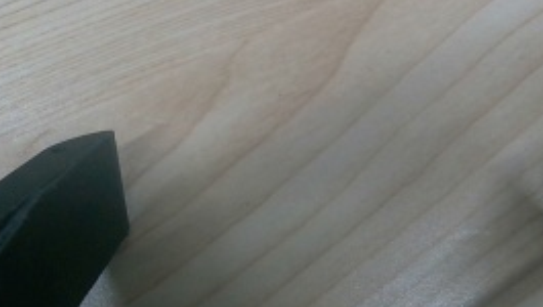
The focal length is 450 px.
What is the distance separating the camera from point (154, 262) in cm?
11.5

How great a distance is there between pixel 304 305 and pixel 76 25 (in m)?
0.111

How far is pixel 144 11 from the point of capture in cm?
14.7

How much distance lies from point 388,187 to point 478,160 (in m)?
0.027

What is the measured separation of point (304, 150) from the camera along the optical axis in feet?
0.409

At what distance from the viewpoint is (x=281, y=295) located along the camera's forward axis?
110mm

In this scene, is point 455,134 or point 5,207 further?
point 455,134

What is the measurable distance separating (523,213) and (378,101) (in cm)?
5.0

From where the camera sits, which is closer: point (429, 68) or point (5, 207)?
point (5, 207)

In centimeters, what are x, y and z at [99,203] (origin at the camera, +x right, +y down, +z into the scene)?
(-3.2, 0.9, 8.7)

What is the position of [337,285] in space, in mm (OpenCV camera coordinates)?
(16, 33, 110)

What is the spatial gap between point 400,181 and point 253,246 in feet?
0.142

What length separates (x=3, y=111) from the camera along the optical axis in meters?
0.135

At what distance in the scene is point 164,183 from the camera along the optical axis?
0.123m

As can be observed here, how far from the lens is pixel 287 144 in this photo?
0.412ft

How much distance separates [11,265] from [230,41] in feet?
0.309

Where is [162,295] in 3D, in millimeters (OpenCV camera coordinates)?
(-26, 35, 111)

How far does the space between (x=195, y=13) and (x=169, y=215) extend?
6.8cm

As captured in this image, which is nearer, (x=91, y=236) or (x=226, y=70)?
(x=91, y=236)

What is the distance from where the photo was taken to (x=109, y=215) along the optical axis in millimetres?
91

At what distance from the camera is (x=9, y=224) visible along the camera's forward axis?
66 millimetres
